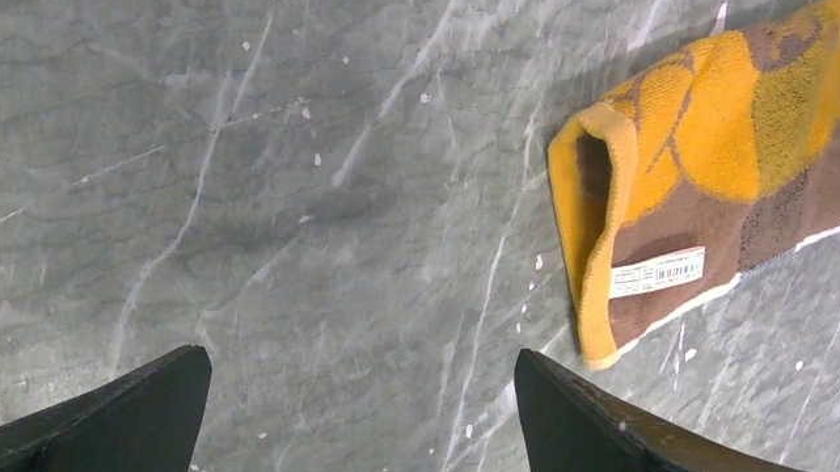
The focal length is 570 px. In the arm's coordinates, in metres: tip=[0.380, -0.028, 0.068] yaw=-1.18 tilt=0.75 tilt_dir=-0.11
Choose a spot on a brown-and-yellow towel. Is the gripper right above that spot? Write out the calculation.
Brown-and-yellow towel: pixel (764, 142)
Going straight down, the gripper lands at: (294, 300)
Offset right in the image: about 0.232 m
Offset up in the image: about 0.060 m
Image right, in the arm's axes = (cos(yaw), sin(yaw)) = (cos(-1.18), sin(-1.18)) = (0.381, -0.925)
Image up, in the arm's axes = (-sin(yaw), cos(yaw)) = (0.925, 0.381)
Move = offset right * image right + offset up * image up = 0.232 * (0.381, -0.925) + 0.060 * (0.925, 0.381) = (0.144, -0.192) m
Target = tip + move = (0.380, -0.028) + (0.144, -0.192) = (0.524, -0.220) m
Distance to move = sqrt(0.144^2 + (-0.192)^2) = 0.240 m
Lined up (within 0.02 m)? 0.240 >= 0.02, so no
